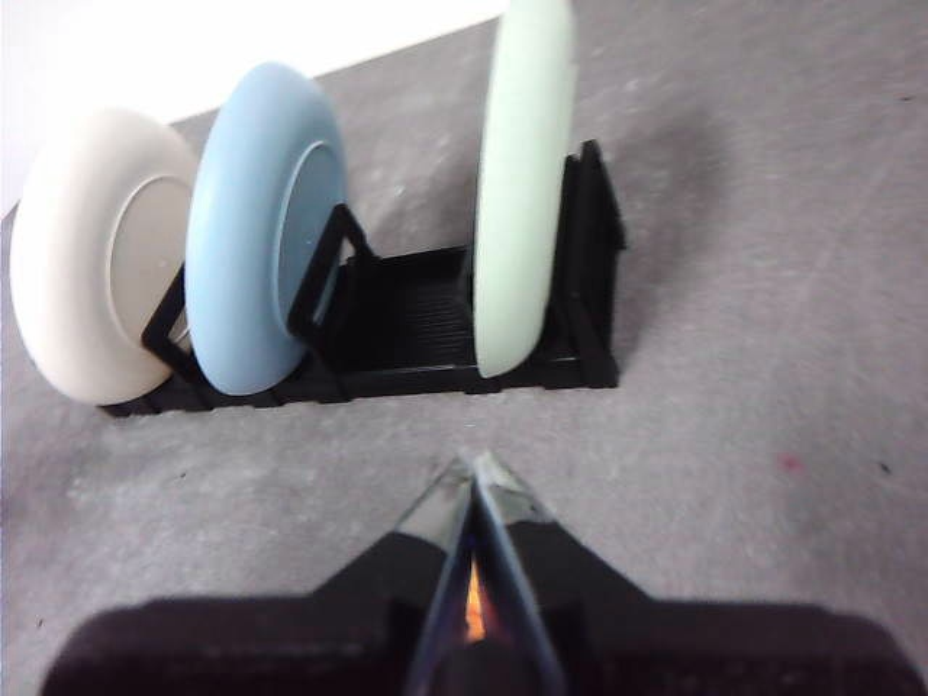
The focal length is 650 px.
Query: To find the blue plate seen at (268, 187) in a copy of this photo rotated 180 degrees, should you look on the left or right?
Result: right
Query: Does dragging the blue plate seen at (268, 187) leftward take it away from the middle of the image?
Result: yes
